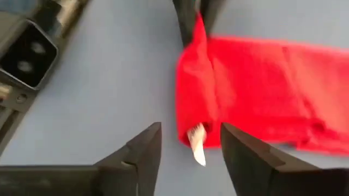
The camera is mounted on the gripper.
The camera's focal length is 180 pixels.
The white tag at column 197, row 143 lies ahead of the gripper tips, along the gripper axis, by 2.0 cm.
